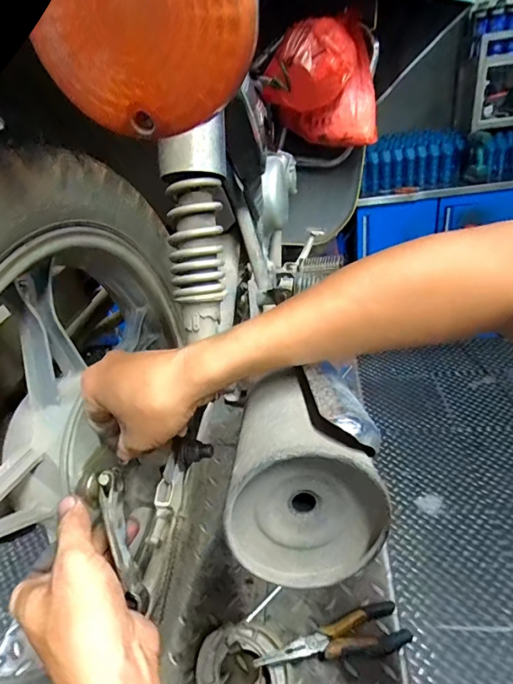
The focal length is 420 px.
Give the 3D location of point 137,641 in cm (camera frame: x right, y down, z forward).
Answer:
(-7.6, 19.3, 27.2)

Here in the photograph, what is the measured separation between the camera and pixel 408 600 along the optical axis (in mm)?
1491

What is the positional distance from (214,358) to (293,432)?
0.08 m

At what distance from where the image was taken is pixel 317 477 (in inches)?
10.82

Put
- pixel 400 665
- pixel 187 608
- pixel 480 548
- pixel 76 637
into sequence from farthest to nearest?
pixel 480 548 > pixel 187 608 > pixel 400 665 > pixel 76 637

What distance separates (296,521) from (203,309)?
20.0cm

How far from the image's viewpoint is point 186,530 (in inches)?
23.33

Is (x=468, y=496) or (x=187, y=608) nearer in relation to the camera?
(x=187, y=608)

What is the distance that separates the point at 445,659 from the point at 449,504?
56.5 cm

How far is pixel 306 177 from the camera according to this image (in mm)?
1088

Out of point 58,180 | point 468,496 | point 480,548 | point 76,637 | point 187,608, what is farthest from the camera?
point 468,496

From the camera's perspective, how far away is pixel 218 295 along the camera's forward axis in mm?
394

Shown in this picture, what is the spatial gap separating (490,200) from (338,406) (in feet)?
7.66

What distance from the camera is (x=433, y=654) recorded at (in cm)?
136.8

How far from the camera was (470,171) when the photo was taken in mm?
2097

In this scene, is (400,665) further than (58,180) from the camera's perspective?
Yes

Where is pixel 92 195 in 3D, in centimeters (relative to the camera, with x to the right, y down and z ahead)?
(-14.3, -12.8, 36.8)

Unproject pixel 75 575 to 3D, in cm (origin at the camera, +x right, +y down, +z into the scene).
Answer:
(-11.7, 15.0, 27.2)

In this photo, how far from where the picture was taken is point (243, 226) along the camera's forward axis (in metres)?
0.61

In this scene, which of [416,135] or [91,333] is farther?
[416,135]

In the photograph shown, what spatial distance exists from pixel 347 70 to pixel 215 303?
0.63 m

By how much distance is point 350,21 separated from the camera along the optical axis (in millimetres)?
860

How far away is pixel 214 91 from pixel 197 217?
242mm
